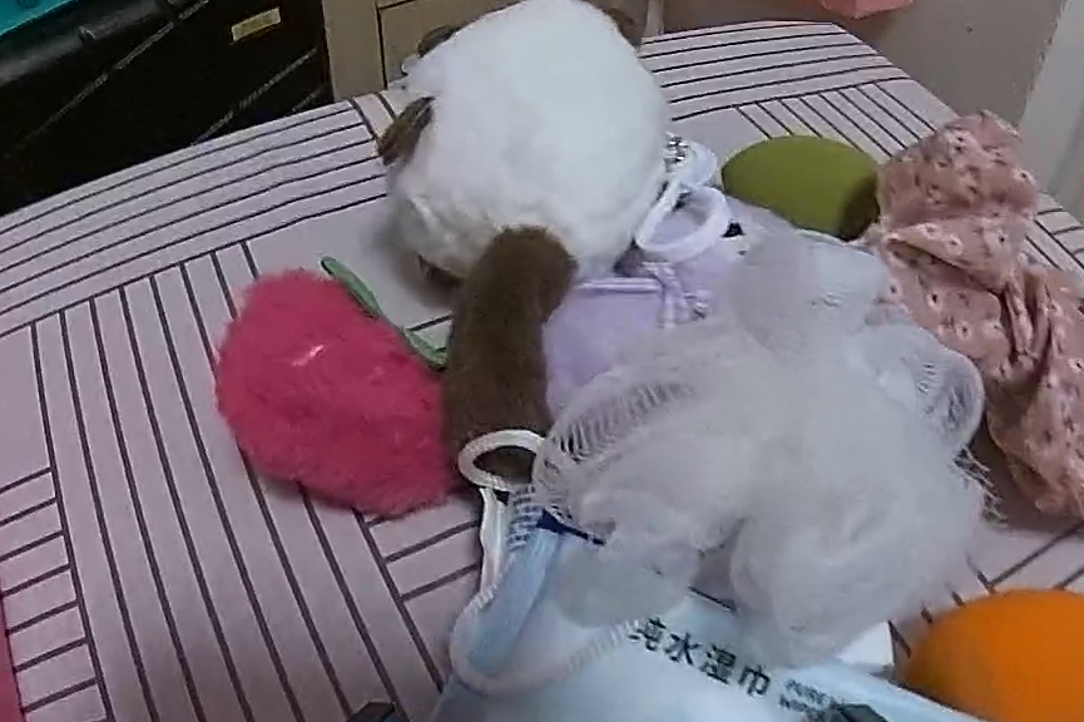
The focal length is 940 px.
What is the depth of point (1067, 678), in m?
0.170
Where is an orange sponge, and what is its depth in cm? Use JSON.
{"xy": [1024, 664], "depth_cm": 17.2}
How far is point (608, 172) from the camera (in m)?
0.210
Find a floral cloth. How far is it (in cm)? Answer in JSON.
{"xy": [1034, 345], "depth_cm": 20.1}
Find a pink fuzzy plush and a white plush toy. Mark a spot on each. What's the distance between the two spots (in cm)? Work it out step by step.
Pink fuzzy plush: at (328, 399), depth ≈ 18.4 cm
White plush toy: at (521, 130), depth ≈ 20.5 cm
Difference across the image ≈ 7.5 cm
Depth difference = 20.5 - 18.4 = 2.1 cm
Distance = √(difference across the image² + depth difference²) = √(7.5² + 2.1²) = 7.8 cm
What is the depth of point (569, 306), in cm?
20.9
